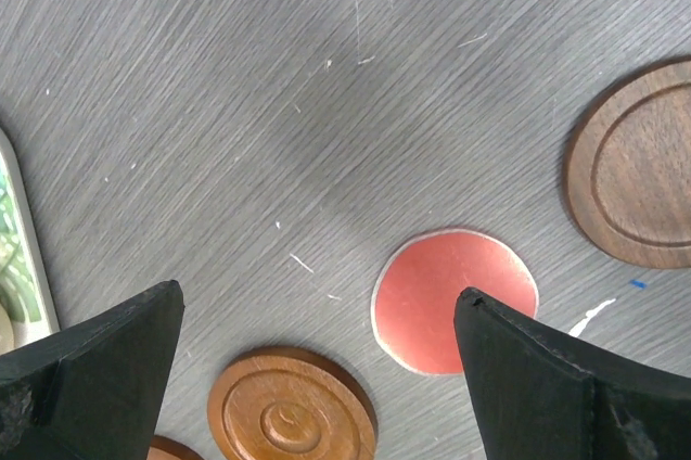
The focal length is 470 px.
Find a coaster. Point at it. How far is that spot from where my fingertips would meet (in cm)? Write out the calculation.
Where the fingertips would meet: at (315, 298), depth ≈ 14.9 cm
Coaster: at (677, 180), depth ≈ 19.6 cm
Forward = object depth - fingertip depth = 19.6 - 14.9 = 4.7 cm
Right of the fingertips ≈ 15.2 cm
Down from the fingertips ≈ -4.4 cm
Total distance = sqrt(forward^2 + right^2 + down^2) = sqrt(4.7^2 + 15.2^2 + (-4.4)^2) = 16.5 cm
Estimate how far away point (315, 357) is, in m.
0.275
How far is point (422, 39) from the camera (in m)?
0.208
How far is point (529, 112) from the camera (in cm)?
20.7
